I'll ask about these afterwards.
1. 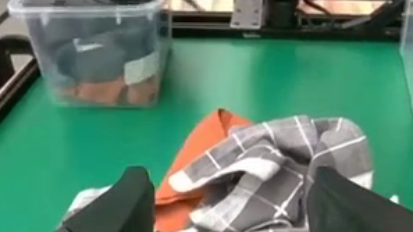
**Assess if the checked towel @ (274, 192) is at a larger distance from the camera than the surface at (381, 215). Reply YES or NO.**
YES

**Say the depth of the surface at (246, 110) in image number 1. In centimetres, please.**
59.9 cm

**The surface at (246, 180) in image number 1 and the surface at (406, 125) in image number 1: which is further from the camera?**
The surface at (406, 125) in image number 1

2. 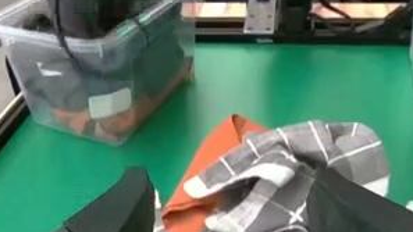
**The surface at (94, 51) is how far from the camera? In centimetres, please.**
46.3 cm

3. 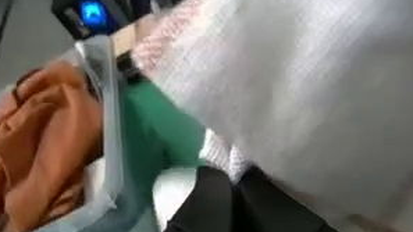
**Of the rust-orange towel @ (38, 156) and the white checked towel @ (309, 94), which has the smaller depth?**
The white checked towel

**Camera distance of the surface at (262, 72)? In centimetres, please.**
10.6 cm

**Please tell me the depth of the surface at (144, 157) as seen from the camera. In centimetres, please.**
45.5 cm

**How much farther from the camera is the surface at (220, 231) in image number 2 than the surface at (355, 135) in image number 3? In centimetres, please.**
22.7 cm

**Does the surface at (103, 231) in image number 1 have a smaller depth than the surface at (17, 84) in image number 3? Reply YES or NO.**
YES

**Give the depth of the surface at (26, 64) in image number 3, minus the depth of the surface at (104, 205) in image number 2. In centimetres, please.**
316.1 cm

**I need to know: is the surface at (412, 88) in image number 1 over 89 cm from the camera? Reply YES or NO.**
NO

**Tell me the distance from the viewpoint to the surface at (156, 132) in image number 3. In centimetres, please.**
58.4 cm

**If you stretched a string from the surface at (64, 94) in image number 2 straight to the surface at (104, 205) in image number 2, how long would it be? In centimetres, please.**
48.5 cm

